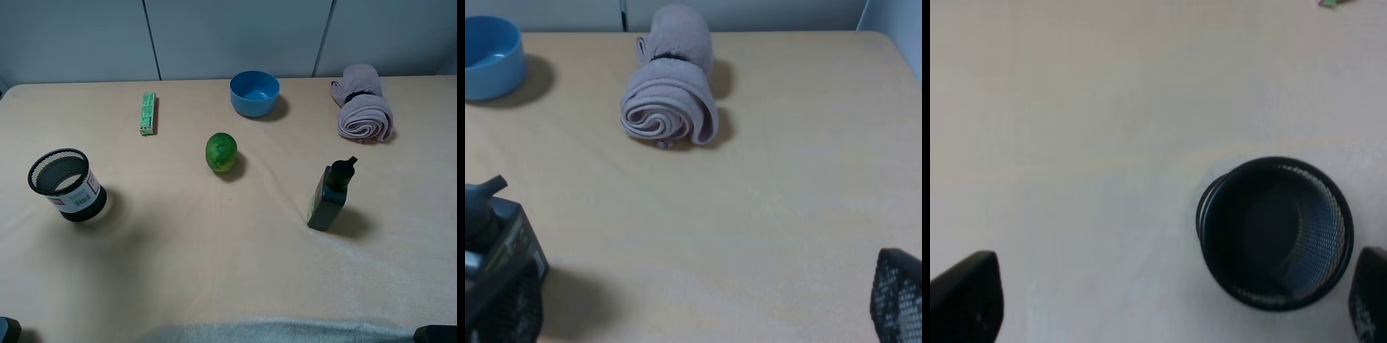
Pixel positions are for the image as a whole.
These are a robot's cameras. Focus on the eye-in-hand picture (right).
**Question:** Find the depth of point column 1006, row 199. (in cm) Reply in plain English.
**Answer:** The camera sees point column 1006, row 199 at a depth of 36.0 centimetres.

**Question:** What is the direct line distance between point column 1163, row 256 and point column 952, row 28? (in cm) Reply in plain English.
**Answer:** Going straight from point column 1163, row 256 to point column 952, row 28 covers 26.2 centimetres.

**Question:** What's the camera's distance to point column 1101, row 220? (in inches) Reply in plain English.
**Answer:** Point column 1101, row 220 lies at roughly 14.0 inches from the camera.

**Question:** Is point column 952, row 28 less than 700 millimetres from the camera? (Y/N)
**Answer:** Y.

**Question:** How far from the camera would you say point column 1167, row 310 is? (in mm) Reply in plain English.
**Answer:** The depth of point column 1167, row 310 is 350 millimetres.

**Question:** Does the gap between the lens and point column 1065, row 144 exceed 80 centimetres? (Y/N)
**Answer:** N.

